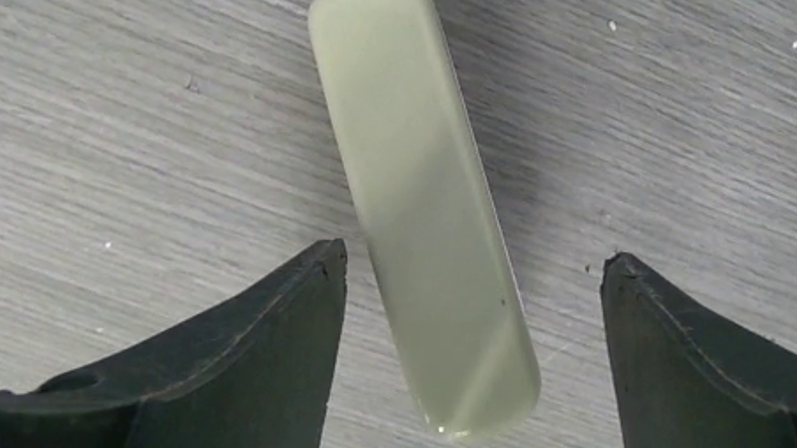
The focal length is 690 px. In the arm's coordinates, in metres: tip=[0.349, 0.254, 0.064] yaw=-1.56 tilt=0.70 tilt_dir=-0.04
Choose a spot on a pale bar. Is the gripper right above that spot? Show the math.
Pale bar: pixel (425, 207)
Where the gripper would land: (471, 262)
Error right in the picture ≈ -0.010 m
Error up in the picture ≈ 0.012 m
Picture right, in the arm's axes = (cos(yaw), sin(yaw)) = (cos(-1.56), sin(-1.56)) = (0.011, -1.000)
Picture up, in the arm's axes = (-sin(yaw), cos(yaw)) = (1.000, 0.011)
Move = error right * picture right + error up * picture up = -0.010 * (0.011, -1.000) + 0.012 * (1.000, 0.011) = (0.012, 0.010) m
Target = tip + move = (0.349, 0.254) + (0.012, 0.010) = (0.361, 0.264) m
Length of the move = sqrt(0.012^2 + 0.010^2) = 0.016 m
Lined up (within 0.02 m)? 0.016 < 0.02, so yes
